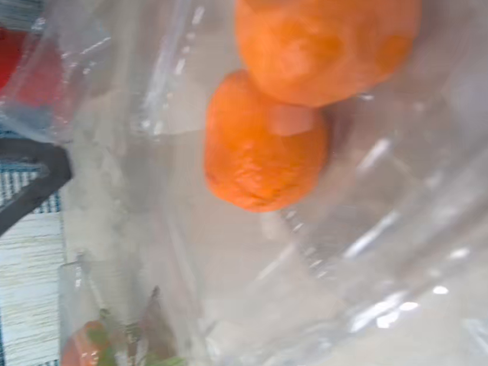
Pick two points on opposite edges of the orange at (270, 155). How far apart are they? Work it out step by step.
Actual span ~ 5.3 cm
Opposite edges: (206, 121), (317, 180)
Span in the image = sqrt((317 - 206)**2 + (180 - 121)**2) = 126 px
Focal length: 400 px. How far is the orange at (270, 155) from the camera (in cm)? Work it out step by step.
Distance from the camera = focal length * actual span / span in the image = 400 * 5.3 / 126 = 16.8 cm
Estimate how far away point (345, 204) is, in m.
0.175
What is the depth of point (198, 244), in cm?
28.5
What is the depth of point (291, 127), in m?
0.156
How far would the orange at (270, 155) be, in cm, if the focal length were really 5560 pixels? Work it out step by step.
Distance from the camera = focal length * actual span / span in the image = 5560 * 5.3 / 126 = 233.9 cm
